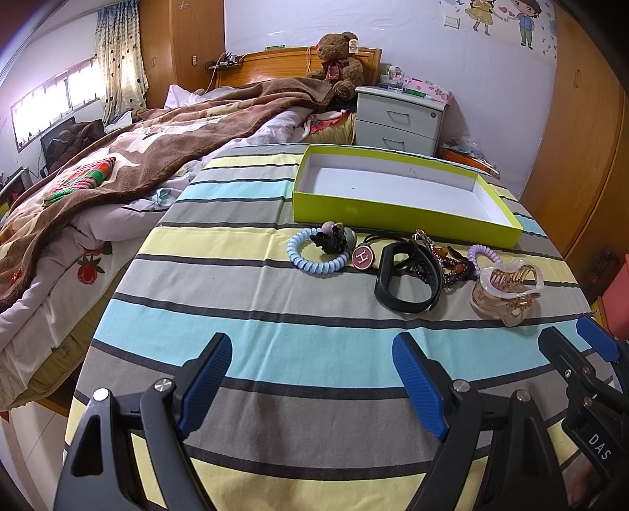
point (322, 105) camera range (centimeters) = 93.5
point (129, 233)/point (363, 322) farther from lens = point (129, 233)
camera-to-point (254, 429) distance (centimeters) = 11.5
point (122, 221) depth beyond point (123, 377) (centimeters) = 24.7
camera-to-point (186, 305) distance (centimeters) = 17.4
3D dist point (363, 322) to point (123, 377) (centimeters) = 18.6
